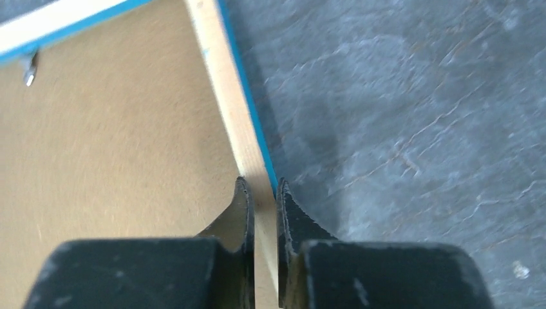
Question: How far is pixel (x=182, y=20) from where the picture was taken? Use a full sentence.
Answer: The estimated depth of pixel (x=182, y=20) from the camera is 16.0 centimetres.

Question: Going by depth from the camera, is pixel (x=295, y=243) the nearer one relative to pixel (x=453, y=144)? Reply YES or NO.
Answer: YES

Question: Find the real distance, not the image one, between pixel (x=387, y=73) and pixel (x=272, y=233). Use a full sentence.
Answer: As the crow flies, pixel (x=387, y=73) to pixel (x=272, y=233) is 10.8 centimetres.

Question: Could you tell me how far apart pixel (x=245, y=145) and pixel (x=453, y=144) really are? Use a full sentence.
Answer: The real-world distance between pixel (x=245, y=145) and pixel (x=453, y=144) is approximately 11.2 centimetres.

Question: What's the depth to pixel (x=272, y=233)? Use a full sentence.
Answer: Along the camera's viewing axis, pixel (x=272, y=233) is 15.5 centimetres out.

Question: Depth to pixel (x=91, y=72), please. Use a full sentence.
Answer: The z-distance from the camera to pixel (x=91, y=72) is 16.7 centimetres.

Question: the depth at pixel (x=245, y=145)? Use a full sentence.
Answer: The photo places pixel (x=245, y=145) at a depth of 15.4 centimetres.

